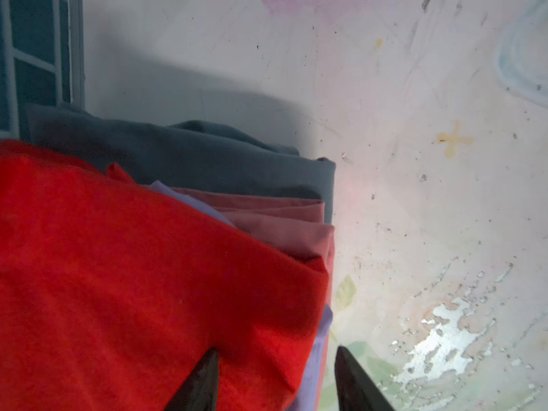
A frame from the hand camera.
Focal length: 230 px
What is the distance between the camera and pixel [484, 349]? Round it. Reply in plain English.
Answer: About 0.19 m.
What's the distance from my viewpoint to pixel [128, 50]? Round it. Reply in plain English.
Answer: Looks like 0.19 m.
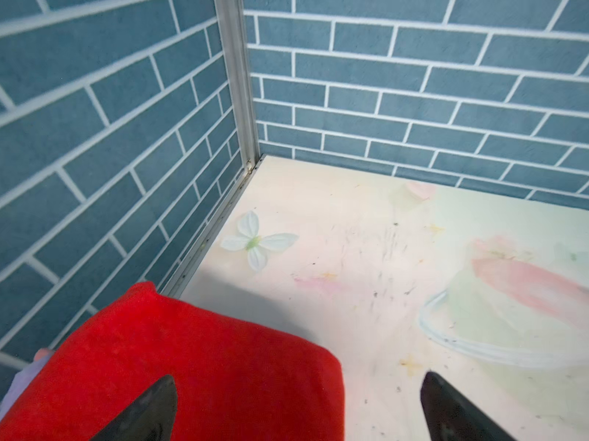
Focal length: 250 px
What is the distance between the camera and pixel [62, 397]? Round it. Reply in plain English.
Answer: About 0.13 m.
What's the distance from my viewpoint to pixel [212, 223]? Round it. Reply in plain English.
Answer: Looks like 0.46 m.
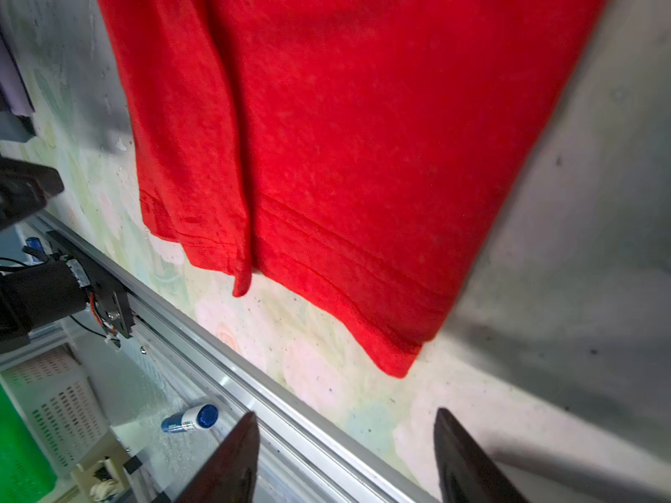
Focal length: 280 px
What is the distance between the camera and pixel [287, 274]? Round it. Reply in plain English.
Answer: About 0.14 m.
What's the distance from my viewpoint to pixel [345, 186]? Round it. Reply in plain English.
Answer: Looks like 0.11 m.
